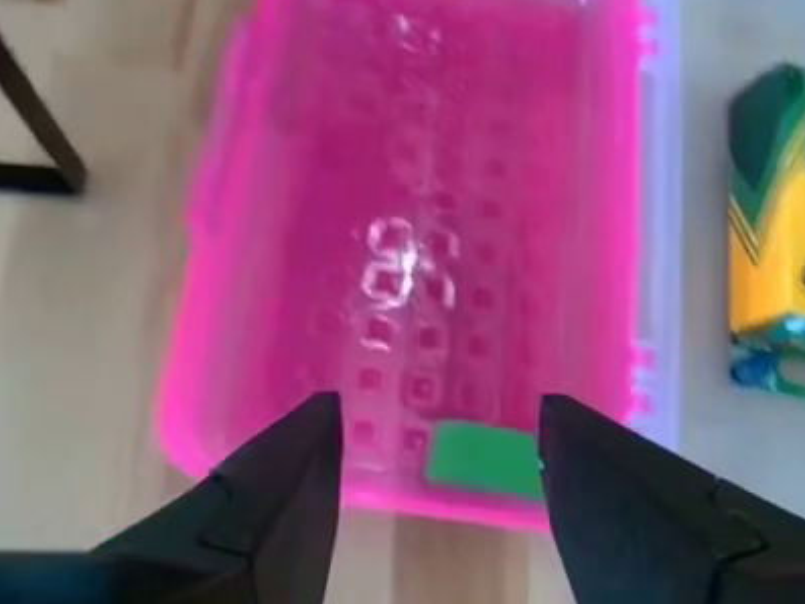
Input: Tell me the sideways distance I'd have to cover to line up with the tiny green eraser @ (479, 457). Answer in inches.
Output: 0.6 in right
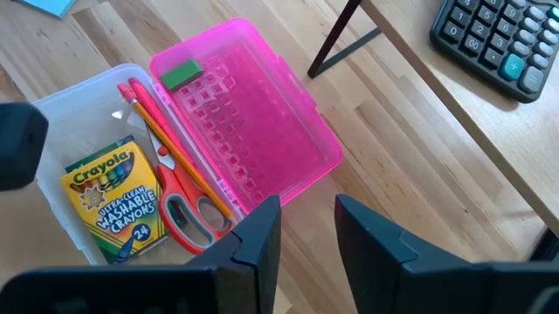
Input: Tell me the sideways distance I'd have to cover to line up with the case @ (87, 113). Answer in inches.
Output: 8.8 in left
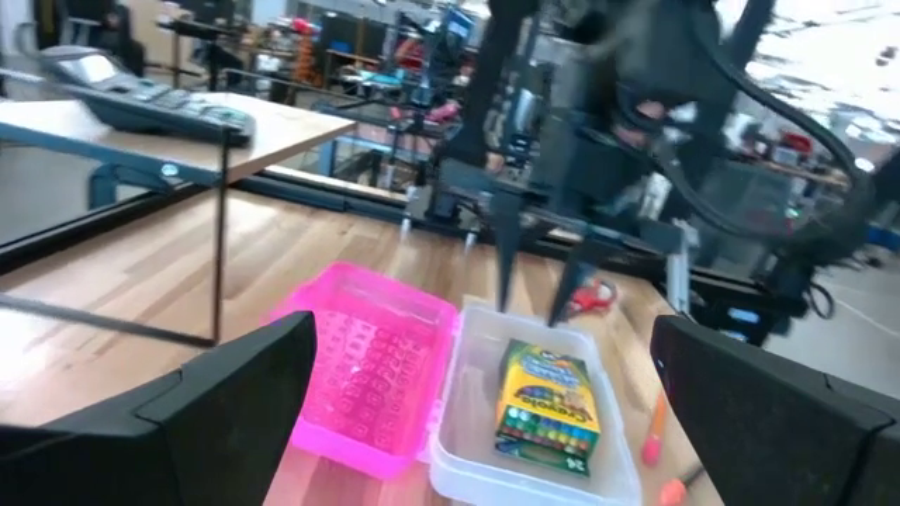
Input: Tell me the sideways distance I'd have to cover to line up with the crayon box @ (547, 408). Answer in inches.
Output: 2.3 in right
